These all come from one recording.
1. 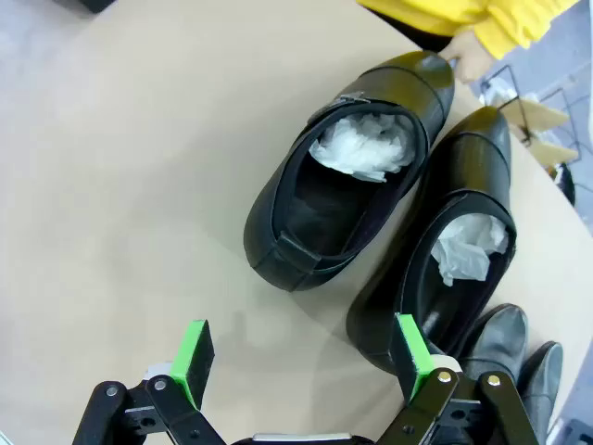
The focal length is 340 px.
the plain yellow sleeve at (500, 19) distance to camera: 35.2 centimeters
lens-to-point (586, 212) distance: 146.5 centimeters
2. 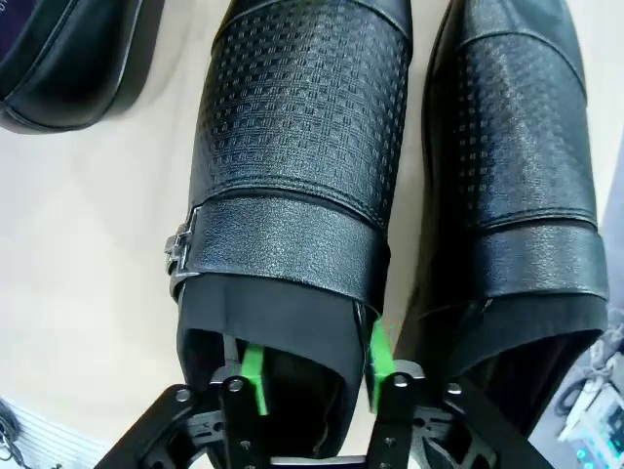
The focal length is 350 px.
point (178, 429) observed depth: 8.3 centimeters
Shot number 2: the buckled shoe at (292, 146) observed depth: 10.2 centimeters
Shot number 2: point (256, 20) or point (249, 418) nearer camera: point (249, 418)
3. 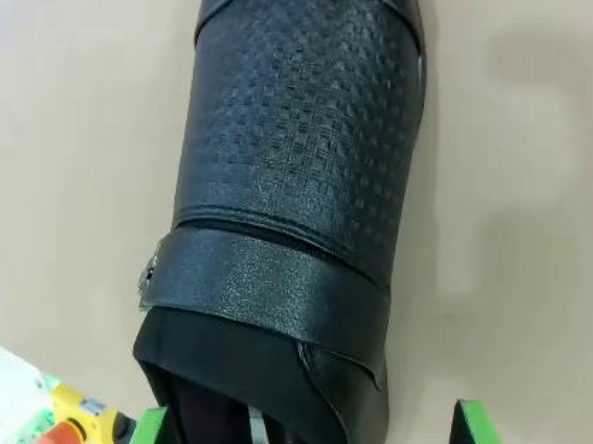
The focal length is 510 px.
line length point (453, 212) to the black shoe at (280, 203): 8.3 centimeters
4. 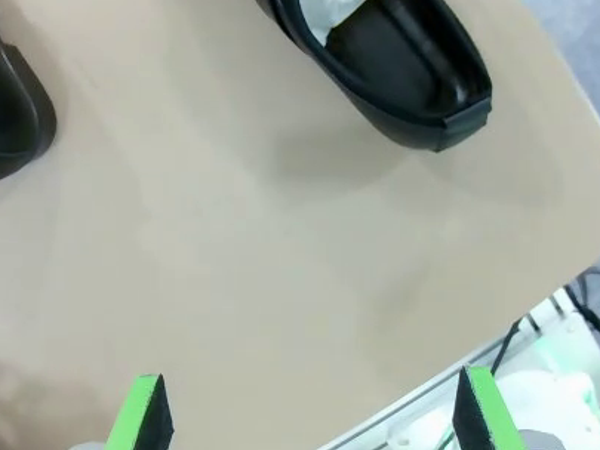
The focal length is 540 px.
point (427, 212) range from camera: 34.4 centimeters
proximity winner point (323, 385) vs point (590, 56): point (323, 385)
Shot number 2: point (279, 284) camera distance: 9.0 centimeters
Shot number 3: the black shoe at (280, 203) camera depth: 13.3 centimeters
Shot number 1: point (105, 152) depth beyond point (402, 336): 13.2 centimeters
